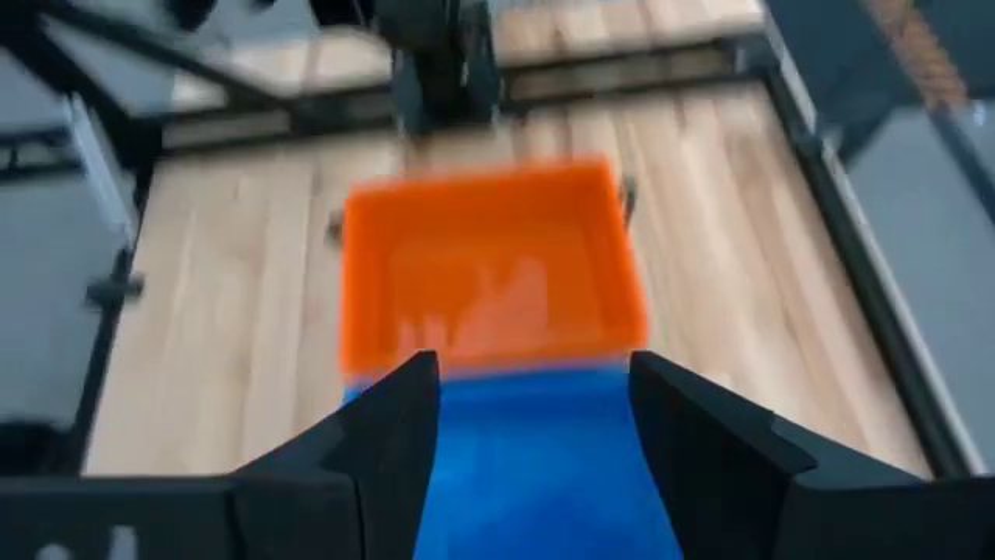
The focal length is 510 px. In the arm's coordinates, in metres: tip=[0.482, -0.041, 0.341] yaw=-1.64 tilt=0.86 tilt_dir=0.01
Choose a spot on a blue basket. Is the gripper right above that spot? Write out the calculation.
Blue basket: pixel (513, 469)
Going straight down, the gripper lands at: (545, 482)
Gap right in the image: about -0.018 m
Gap up in the image: about 0.007 m
Image right, in the arm's axes = (cos(yaw), sin(yaw)) = (cos(-1.64), sin(-1.64)) = (-0.069, -0.998)
Image up, in the arm's axes = (-sin(yaw), cos(yaw)) = (0.998, -0.069)
Move = gap right * image right + gap up * image up = -0.018 * (-0.069, -0.998) + 0.007 * (0.998, -0.069) = (0.008, 0.017) m
Goal = tip + move = (0.482, -0.041) + (0.008, 0.017) = (0.490, -0.024) m
Length of the move = sqrt(0.008^2 + 0.017^2) = 0.019 m
Lined up (within 0.02 m)? 0.019 < 0.02, so yes
